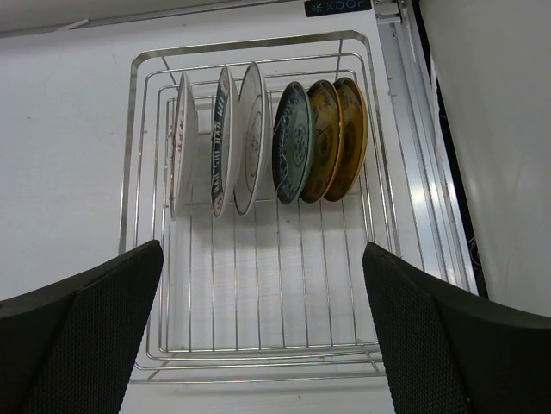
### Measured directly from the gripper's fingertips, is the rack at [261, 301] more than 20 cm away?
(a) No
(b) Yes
b

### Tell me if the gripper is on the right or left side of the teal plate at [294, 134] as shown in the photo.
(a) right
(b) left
b

